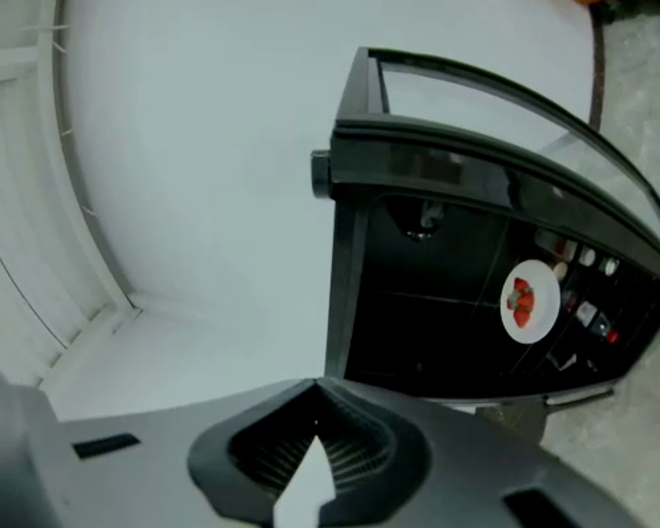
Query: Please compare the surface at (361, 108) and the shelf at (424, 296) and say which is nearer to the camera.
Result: The surface at (361, 108) is closer.
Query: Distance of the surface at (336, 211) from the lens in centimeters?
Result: 19 centimeters, roughly.
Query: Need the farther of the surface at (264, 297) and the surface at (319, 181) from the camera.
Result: Farther: the surface at (264, 297)
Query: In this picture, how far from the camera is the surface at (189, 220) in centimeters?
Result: 81 centimeters.
